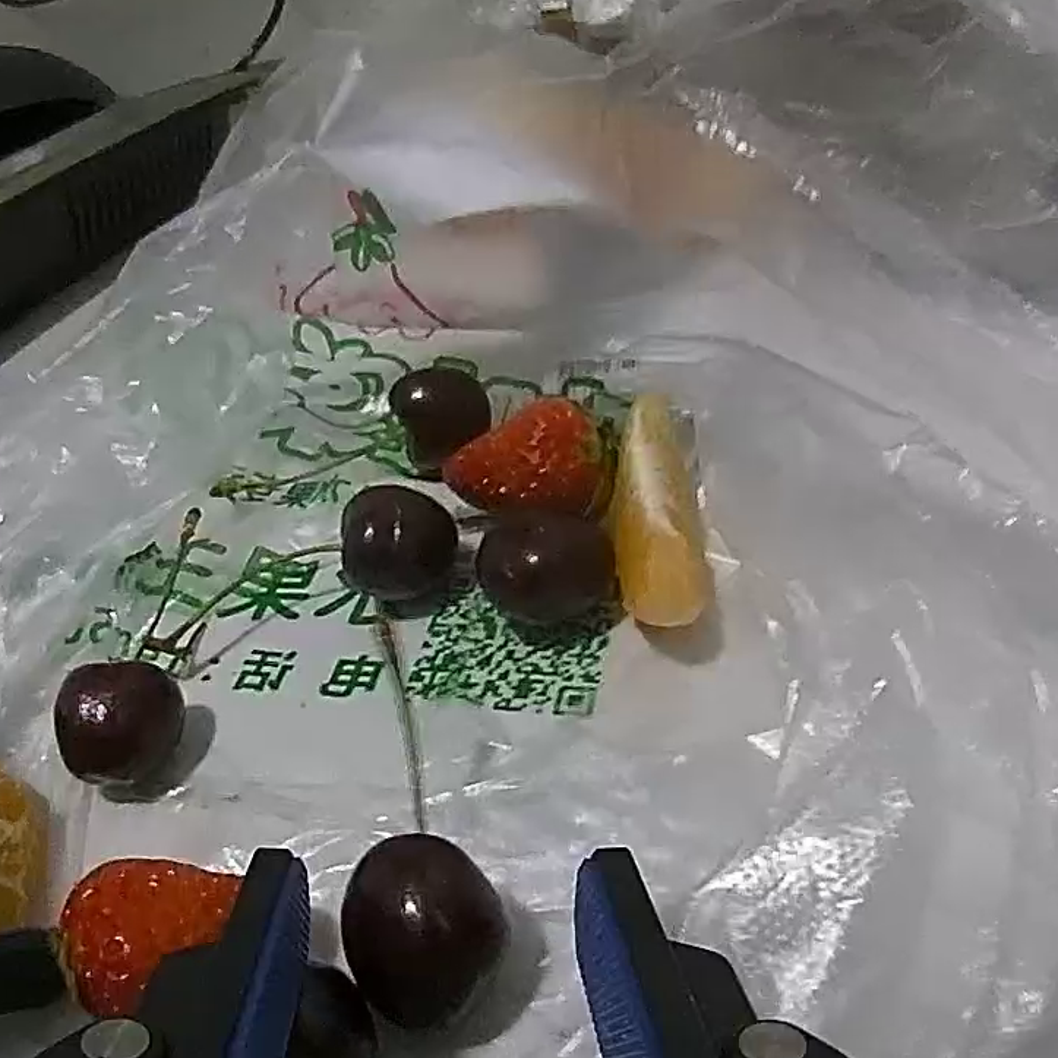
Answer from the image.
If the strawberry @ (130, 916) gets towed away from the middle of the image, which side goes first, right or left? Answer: left
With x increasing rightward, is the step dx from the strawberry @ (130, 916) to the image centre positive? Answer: yes
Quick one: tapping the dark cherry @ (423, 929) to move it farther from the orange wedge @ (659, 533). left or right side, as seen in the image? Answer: right
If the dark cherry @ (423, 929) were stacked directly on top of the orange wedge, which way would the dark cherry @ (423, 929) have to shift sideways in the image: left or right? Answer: right
